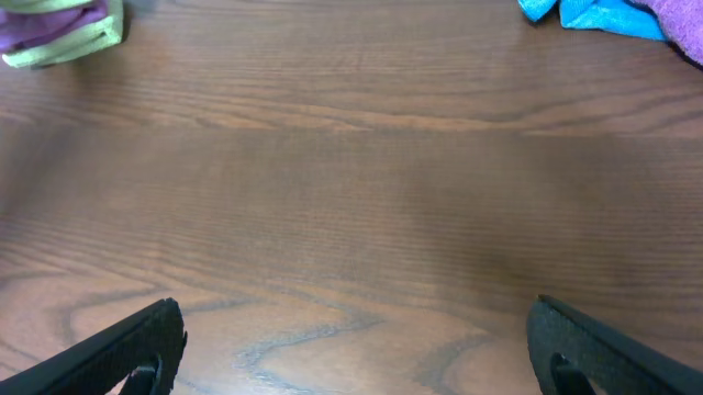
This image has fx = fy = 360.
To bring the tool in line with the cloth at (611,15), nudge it right.
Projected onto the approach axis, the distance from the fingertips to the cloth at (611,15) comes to 32.2 cm.
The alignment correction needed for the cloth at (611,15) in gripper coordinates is 25.8 cm right and 8.9 cm up.
